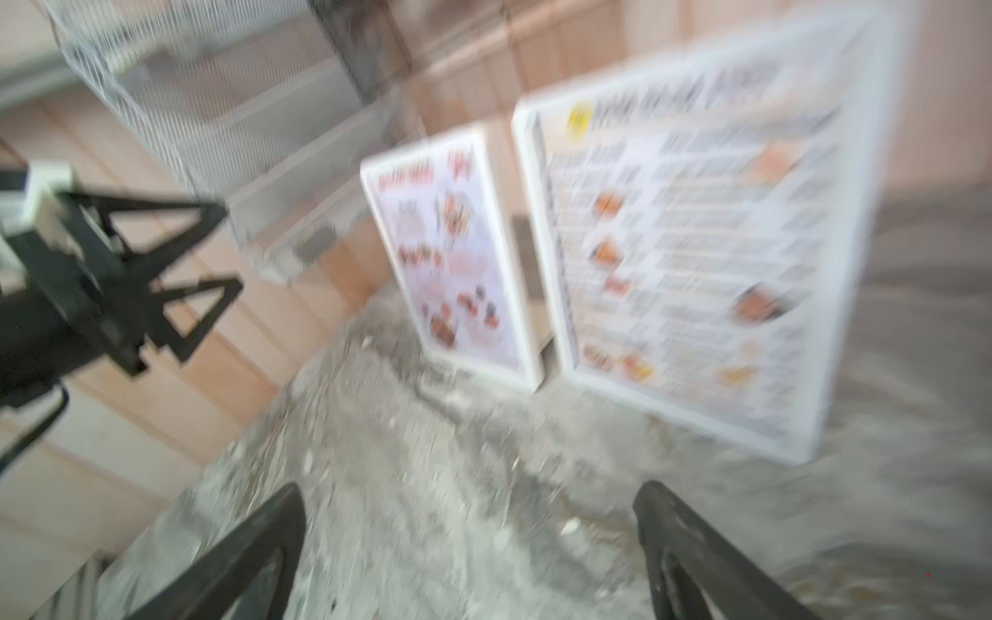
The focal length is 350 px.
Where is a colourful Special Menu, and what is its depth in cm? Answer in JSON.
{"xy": [700, 164], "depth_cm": 16.9}
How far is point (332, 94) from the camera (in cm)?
49.8
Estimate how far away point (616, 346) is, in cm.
26.8
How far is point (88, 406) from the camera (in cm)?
43.8
